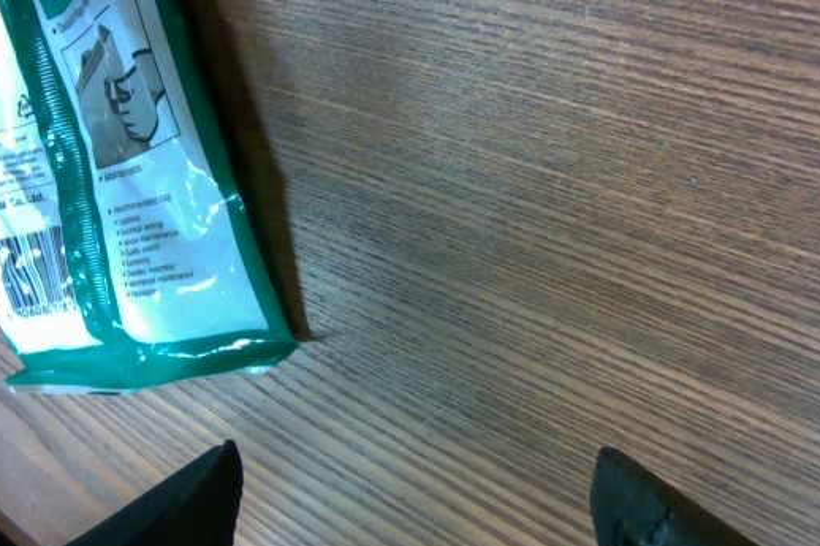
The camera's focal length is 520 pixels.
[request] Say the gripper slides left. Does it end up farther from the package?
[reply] no
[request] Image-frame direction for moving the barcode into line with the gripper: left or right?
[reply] right
